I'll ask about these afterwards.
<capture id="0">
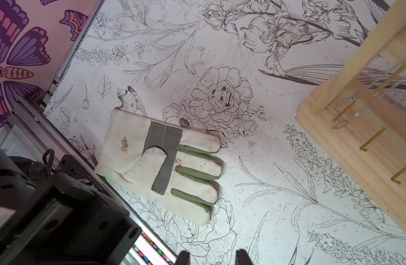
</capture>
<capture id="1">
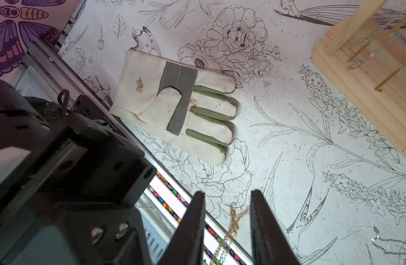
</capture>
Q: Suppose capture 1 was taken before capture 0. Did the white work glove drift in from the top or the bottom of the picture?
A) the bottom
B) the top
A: B)
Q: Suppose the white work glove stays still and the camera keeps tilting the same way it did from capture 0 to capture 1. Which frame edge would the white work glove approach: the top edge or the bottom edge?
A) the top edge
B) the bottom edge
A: A)
